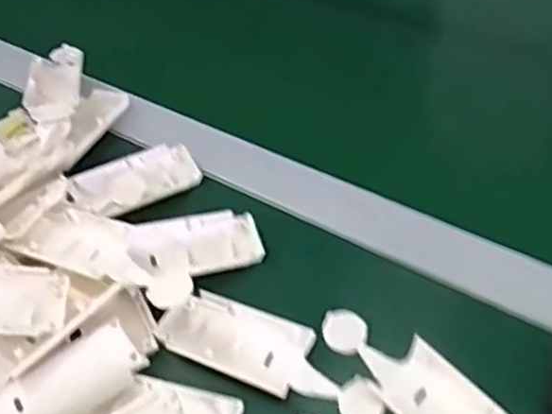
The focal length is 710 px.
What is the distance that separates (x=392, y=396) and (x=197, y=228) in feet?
0.53

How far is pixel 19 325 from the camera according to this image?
15.57 inches

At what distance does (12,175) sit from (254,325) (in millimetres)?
185

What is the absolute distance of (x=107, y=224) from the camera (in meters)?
0.43

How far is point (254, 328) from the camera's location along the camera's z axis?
0.42m

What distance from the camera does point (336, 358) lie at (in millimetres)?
399

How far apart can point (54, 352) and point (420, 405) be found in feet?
0.65

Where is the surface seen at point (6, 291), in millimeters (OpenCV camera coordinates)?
(-149, 46, 402)

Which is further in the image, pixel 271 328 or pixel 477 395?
pixel 271 328

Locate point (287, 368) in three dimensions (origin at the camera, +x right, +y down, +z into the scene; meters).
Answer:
(0.007, 0.089, 0.403)

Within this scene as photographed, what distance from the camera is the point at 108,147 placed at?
0.54 m

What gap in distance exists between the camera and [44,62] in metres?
0.59

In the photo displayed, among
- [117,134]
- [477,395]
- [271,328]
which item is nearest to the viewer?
[477,395]

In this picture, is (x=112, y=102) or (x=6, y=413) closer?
(x=6, y=413)

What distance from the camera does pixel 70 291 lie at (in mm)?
407

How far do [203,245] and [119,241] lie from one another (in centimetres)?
5.8

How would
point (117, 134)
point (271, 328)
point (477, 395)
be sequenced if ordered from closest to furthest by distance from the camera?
point (477, 395)
point (271, 328)
point (117, 134)

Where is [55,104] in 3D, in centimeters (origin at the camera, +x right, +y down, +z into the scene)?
(-16.2, -7.6, 52.2)

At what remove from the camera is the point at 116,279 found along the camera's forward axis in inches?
16.18

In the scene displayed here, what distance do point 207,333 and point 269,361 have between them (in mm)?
42

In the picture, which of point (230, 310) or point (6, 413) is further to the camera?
point (230, 310)

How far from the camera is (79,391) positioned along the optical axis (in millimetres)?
387

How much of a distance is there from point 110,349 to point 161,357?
32 millimetres
